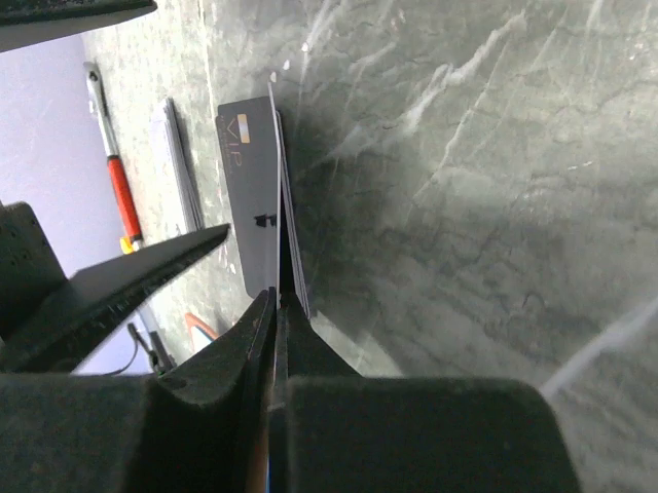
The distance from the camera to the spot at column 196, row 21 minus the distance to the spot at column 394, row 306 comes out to three inches.
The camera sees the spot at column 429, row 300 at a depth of five inches.
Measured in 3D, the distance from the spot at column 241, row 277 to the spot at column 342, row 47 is six inches.
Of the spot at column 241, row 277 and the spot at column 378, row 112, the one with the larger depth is the spot at column 241, row 277.
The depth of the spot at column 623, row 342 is three inches.
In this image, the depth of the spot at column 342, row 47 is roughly five inches.
